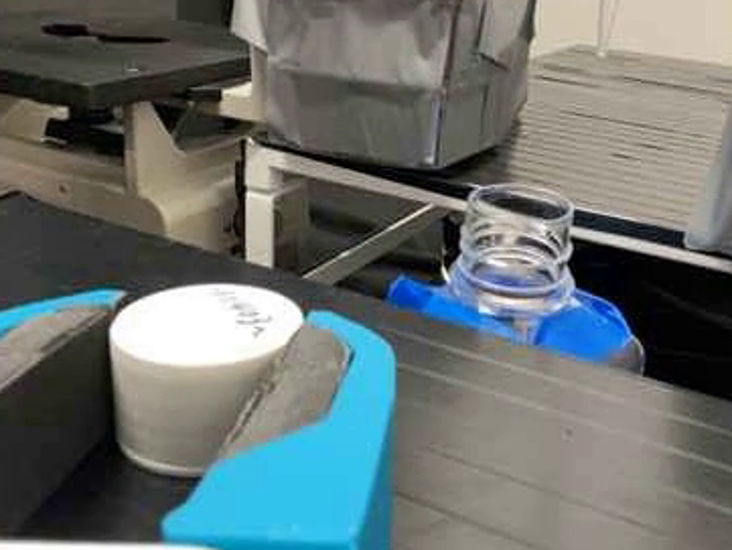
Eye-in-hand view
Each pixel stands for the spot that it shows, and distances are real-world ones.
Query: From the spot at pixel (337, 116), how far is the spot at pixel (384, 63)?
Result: About 1.3 inches, straight-line.
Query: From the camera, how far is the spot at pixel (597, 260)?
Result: That's 14.0 inches.
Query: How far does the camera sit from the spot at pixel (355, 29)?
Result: About 14.5 inches.
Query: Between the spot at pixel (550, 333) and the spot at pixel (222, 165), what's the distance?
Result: 10.3 inches
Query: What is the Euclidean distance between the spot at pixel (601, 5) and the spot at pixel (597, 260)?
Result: Approximately 24.1 inches.
